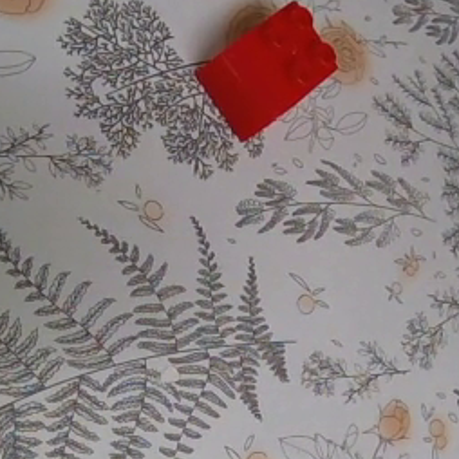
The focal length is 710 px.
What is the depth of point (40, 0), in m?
0.237
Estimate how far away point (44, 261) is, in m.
0.226
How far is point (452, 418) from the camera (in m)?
0.316
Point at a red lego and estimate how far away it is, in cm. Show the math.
Pixel: (279, 62)
Edge pixels: (218, 108), (317, 35)
Size in pixels = √((317 − 218)² + (108 − 35)²) = 123 px
Actual size ≈ 4.9 cm
Distance = focal length × actual size / size in pixels = 710 × 4.9 / 123 = 28.3 cm
